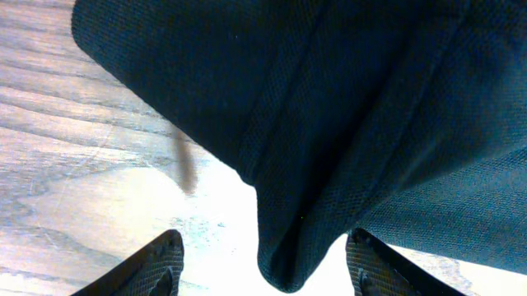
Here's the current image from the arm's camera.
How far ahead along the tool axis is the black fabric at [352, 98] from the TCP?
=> approx. 1.4 cm
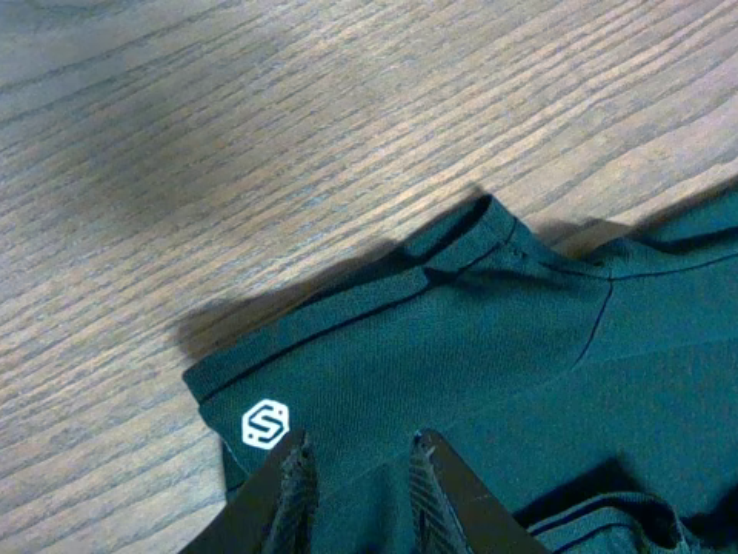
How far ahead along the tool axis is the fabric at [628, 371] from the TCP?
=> approx. 12.1 cm
